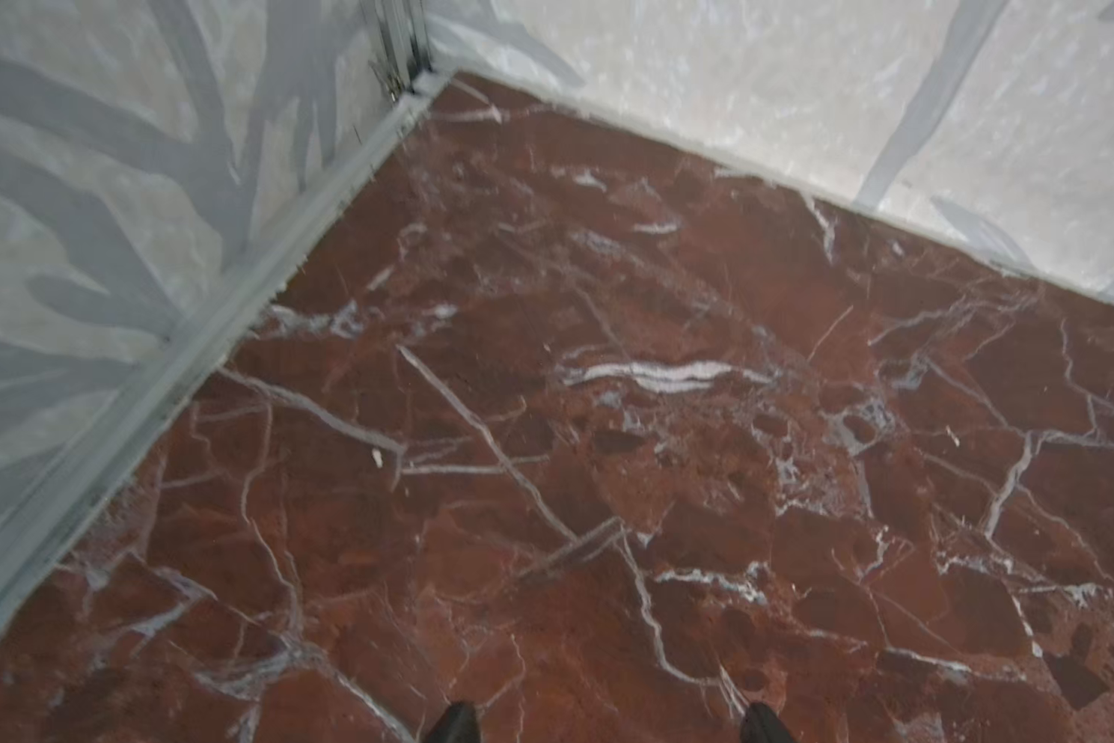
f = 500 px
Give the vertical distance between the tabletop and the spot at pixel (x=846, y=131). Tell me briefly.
It's 2.6 cm up.

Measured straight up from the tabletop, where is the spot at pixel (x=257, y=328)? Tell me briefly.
It's 0.0 cm up.

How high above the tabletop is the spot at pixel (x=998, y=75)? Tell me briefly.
It's 8.3 cm up.

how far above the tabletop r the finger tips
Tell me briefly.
The drop is 13.6 cm.

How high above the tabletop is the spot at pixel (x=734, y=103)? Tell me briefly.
It's 1.8 cm up.

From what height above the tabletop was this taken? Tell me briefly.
The camera is at 24.2 cm.

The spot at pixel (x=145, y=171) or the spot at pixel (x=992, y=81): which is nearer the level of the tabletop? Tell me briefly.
It's the spot at pixel (x=145, y=171).

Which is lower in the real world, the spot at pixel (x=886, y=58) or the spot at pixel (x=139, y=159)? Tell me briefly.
It's the spot at pixel (x=139, y=159).

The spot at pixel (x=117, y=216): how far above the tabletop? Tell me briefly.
Its height is 1.7 cm.

